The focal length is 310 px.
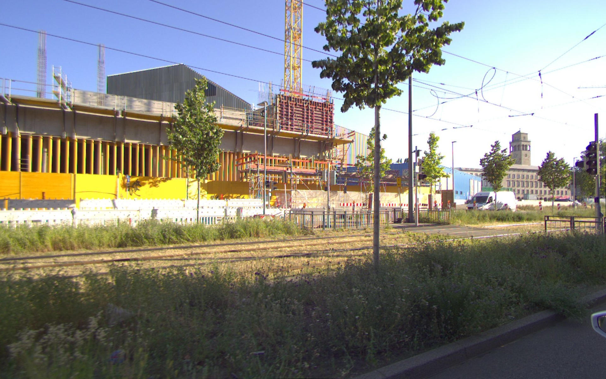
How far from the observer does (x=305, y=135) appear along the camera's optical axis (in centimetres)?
3151

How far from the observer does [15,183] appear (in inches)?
612

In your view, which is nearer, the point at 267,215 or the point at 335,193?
the point at 267,215

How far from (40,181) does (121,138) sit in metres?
8.81

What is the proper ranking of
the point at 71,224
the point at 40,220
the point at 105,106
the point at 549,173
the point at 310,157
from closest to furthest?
1. the point at 71,224
2. the point at 40,220
3. the point at 105,106
4. the point at 310,157
5. the point at 549,173

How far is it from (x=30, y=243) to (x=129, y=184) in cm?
1262

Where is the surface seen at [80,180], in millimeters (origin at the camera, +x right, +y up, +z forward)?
(-12291, 586, 17005)

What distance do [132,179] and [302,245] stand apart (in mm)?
16036

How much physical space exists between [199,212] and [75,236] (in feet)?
16.6

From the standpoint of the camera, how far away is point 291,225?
13.7 metres

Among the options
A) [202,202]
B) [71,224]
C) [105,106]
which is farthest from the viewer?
[105,106]

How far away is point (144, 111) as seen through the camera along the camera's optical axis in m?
23.4

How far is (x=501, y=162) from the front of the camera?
25.7 metres

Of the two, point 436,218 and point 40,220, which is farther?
point 436,218

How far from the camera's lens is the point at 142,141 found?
81.2ft

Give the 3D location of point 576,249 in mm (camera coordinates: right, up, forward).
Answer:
(5184, -1065, 5936)

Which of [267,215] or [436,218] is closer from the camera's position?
[267,215]

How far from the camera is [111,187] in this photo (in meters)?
18.0

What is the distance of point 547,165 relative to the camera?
99.6ft

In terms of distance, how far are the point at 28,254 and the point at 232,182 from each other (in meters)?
17.6

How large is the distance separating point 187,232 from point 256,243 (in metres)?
2.72

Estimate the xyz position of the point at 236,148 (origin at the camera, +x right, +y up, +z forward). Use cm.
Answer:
(-641, 384, 2882)

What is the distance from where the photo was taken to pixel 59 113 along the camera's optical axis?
22.2 meters
